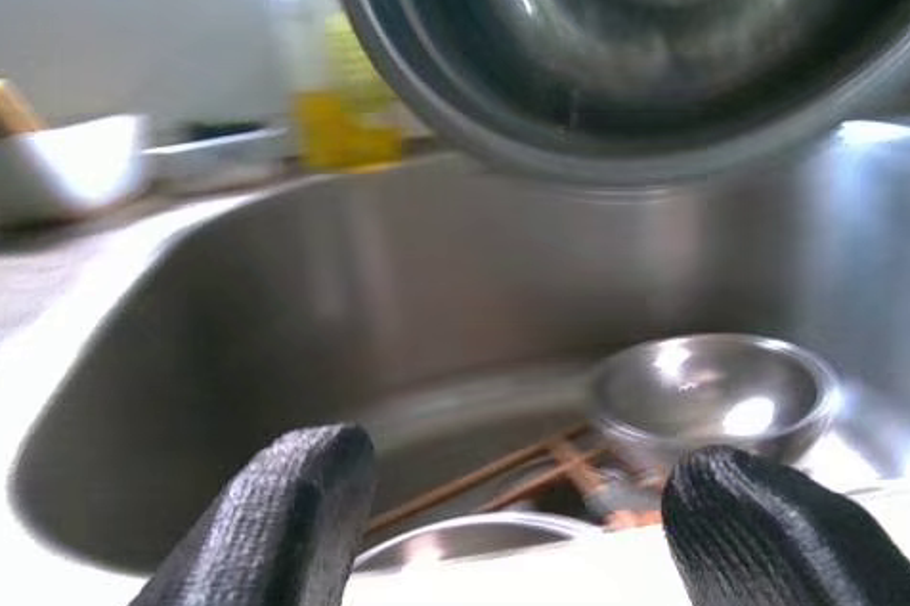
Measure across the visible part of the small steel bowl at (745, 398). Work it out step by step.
Actual span ≈ 14.9 cm
Edge pixels: (590, 412), (838, 390)
Span in pixels = √((838 − 590)² + (412 − 390)²) = 249 px
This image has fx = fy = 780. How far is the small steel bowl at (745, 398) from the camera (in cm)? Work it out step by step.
Distance from the camera = focal length × actual span / span in pixels = 780 × 14.9 / 249 = 46.7 cm
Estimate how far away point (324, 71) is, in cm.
51.3
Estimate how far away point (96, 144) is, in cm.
48.3
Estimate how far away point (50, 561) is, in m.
0.163
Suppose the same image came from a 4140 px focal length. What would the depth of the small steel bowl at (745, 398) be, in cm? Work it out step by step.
Distance from the camera = focal length × actual span / span in pixels = 4140 × 14.9 / 249 = 247.7 cm
